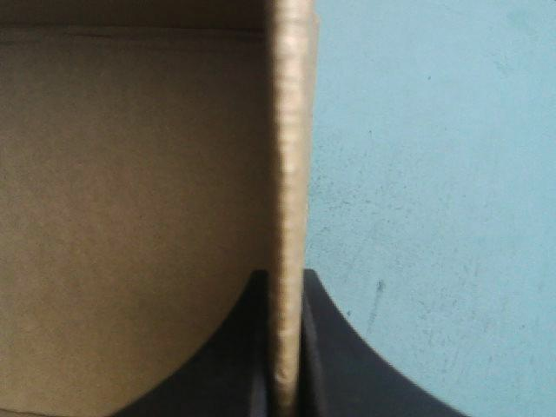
Report the depth value at the spot at pixel 306,360. Use cm.
7.8 centimetres.
Which sits closer to the camera, the spot at pixel 468,228 or the spot at pixel 306,329, in this frame?
The spot at pixel 306,329.
Camera-to-spot at pixel 470,393 range (cm)?
37.0 centimetres.
Work out how far the spot at pixel 481,316 is from the camera's viewpoint. Use cm.
38.6 centimetres.
Estimate how far from the lens the spot at pixel 547,101 is. Use cm.
44.3 centimetres.
What's the distance to the spot at pixel 380,133 from the camera position (cm)?
41.8 centimetres.
